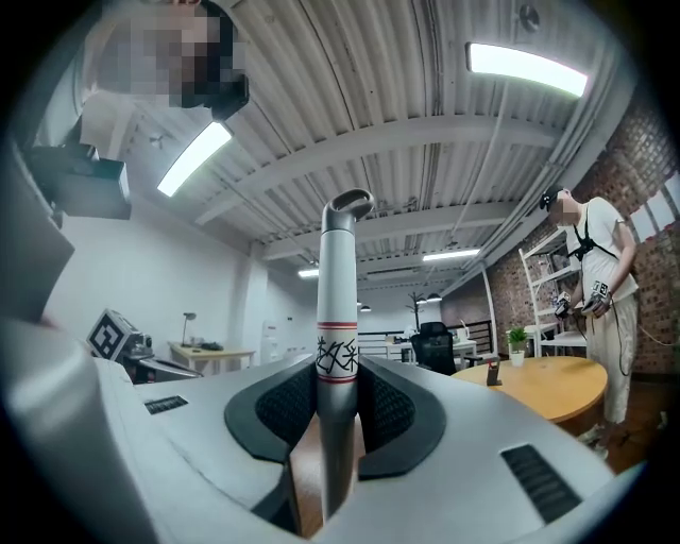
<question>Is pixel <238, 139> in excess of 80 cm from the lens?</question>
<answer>yes</answer>
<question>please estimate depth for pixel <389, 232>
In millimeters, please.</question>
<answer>3821 mm</answer>
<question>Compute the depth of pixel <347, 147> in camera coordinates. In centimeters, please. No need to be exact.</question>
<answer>190 cm</answer>
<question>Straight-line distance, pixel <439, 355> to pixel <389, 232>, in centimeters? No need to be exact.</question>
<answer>286 cm</answer>
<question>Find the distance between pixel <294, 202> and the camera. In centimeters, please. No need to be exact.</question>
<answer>353 cm</answer>
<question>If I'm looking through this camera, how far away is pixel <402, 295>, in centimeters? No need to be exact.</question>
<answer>786 cm</answer>
